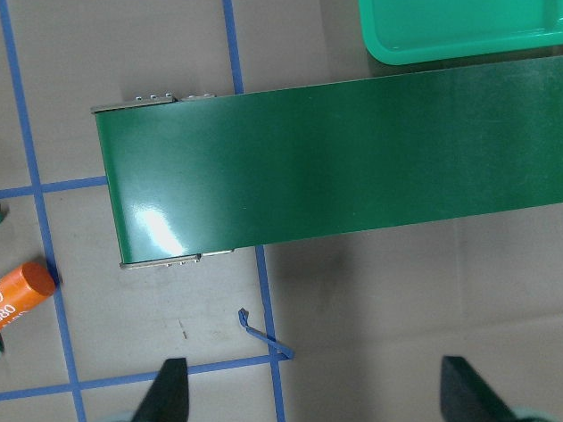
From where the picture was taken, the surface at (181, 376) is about 5.3 inches away.
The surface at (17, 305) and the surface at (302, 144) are 13.6 inches apart.
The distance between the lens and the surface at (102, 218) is 18.7 inches.
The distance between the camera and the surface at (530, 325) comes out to 20.3 inches.
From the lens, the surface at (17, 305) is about 17.3 inches away.
